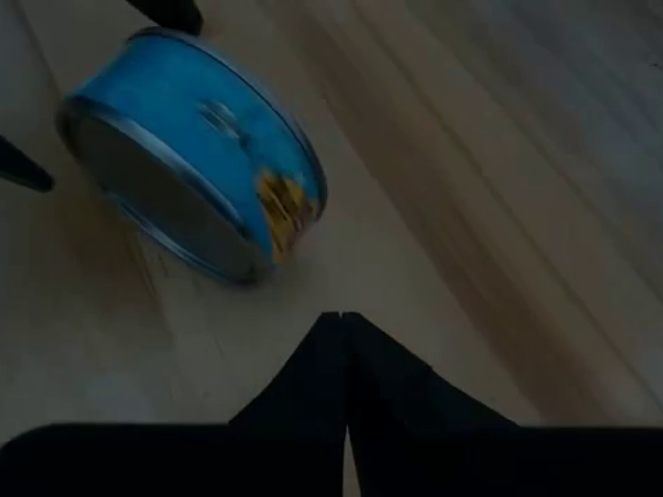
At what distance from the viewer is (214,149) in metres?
0.113

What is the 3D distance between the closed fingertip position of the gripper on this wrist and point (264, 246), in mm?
32

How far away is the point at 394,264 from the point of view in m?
0.195

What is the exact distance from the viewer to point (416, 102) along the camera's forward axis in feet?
0.768

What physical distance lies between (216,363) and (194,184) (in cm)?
8.1

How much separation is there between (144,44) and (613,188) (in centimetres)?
22.6

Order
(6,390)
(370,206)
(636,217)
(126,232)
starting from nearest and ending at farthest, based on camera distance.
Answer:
(6,390) → (126,232) → (370,206) → (636,217)

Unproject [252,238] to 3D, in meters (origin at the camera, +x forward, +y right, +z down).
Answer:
(0.121, -0.022, -0.003)

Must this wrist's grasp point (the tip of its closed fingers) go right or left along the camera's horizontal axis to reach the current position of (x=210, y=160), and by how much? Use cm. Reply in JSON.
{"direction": "left", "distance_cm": 3.3}

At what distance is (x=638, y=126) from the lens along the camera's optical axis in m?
0.256

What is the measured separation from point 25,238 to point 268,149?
11.8cm

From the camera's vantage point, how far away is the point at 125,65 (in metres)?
0.121

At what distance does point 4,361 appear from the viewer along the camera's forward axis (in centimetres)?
15.0

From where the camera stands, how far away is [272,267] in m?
0.133

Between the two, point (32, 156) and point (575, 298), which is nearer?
point (32, 156)

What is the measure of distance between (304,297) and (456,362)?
0.066m

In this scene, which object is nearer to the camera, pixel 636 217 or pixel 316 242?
pixel 316 242

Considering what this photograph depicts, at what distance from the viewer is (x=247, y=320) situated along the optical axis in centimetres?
17.3

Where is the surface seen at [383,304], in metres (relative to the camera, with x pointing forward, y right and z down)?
(0.187, 0.021, 0.023)

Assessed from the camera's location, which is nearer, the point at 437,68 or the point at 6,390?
the point at 6,390

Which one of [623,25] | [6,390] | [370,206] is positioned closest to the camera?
[6,390]

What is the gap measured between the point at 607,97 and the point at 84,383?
29.6 cm

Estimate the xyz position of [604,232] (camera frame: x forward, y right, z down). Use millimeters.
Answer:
(223, 129, -7)

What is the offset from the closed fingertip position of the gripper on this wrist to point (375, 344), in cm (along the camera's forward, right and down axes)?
(-2.5, 0.6, -0.1)

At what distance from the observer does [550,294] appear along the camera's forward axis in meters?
0.204

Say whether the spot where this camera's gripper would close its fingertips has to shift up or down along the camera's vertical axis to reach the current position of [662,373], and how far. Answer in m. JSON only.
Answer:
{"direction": "down", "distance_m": 0.034}

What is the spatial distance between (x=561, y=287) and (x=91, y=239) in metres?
0.202
